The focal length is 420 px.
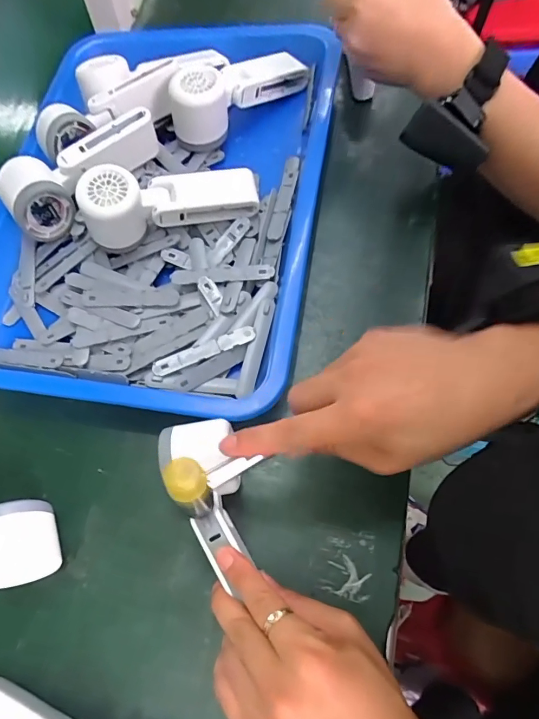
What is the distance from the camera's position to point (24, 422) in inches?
14.34

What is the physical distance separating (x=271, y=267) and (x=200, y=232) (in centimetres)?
9.0

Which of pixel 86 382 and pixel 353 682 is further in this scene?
pixel 86 382

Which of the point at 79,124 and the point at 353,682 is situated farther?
the point at 79,124

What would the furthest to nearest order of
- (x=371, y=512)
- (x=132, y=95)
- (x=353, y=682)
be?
(x=132, y=95) > (x=371, y=512) > (x=353, y=682)

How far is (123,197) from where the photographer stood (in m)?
0.400

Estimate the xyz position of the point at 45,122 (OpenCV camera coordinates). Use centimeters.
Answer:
(-23.9, -24.0, 47.7)

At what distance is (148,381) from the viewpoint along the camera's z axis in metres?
0.359

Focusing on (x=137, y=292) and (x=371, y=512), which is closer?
(x=371, y=512)

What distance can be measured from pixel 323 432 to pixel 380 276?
23.6cm

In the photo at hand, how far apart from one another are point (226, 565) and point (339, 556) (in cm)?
9.6

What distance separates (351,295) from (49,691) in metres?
0.420

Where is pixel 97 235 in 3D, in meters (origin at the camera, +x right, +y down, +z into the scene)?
(-0.167, -0.112, 0.416)

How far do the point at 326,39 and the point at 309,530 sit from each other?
52.0 cm

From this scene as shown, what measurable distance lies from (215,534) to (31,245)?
36.1cm

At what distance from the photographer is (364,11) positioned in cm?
41.3

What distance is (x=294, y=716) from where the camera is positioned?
182mm

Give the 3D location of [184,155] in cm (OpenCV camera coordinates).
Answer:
(-9.9, -21.5, 51.2)

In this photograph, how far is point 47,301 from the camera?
423 millimetres

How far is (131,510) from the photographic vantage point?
0.326m

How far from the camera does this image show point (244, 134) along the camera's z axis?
527mm

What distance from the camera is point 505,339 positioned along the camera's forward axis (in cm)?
26.7

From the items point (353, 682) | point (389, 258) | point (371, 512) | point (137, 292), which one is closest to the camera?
point (353, 682)
